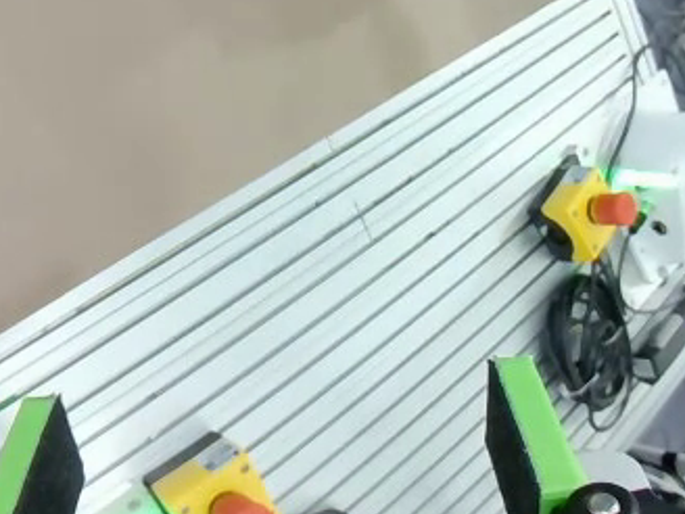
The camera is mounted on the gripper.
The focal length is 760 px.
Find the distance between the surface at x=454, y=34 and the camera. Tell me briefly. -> Estimated at 21.9 inches.
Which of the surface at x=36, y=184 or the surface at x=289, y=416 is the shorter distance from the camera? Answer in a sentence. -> It's the surface at x=36, y=184.
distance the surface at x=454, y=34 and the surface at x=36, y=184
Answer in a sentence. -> That's roughly 13.0 inches.
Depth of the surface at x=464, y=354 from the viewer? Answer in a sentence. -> Its depth is about 30.7 inches.
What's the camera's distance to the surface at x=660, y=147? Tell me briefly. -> 32.8 inches or so.
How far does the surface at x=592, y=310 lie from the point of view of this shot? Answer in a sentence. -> I'd estimate 33.6 inches.
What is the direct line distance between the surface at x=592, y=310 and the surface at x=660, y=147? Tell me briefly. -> Straight line: 8.1 inches.
